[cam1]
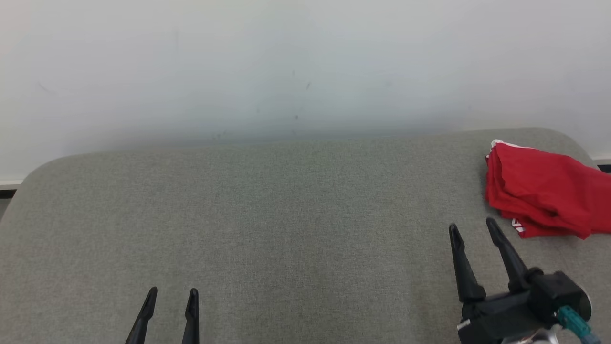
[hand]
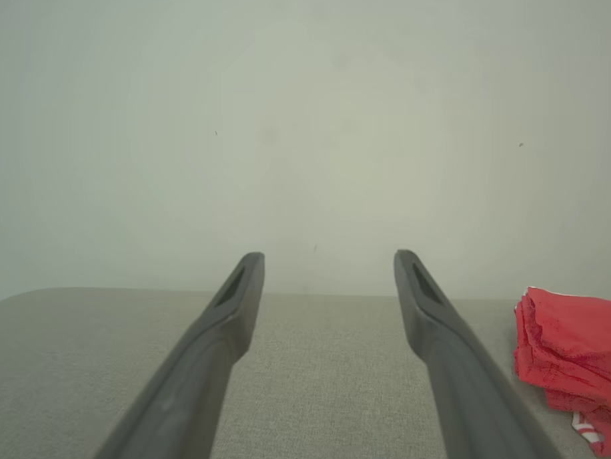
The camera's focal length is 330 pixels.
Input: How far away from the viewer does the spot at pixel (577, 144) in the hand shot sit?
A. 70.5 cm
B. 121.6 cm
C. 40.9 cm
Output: C.
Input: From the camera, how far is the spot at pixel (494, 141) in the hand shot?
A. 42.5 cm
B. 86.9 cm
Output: A.
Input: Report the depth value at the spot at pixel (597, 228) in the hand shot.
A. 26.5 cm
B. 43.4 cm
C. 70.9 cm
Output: B.
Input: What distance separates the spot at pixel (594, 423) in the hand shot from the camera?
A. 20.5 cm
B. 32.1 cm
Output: A.
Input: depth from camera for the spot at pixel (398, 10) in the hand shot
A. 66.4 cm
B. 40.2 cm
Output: B.
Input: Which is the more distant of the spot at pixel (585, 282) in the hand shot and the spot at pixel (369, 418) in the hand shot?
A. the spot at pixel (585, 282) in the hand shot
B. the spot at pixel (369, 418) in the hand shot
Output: A.
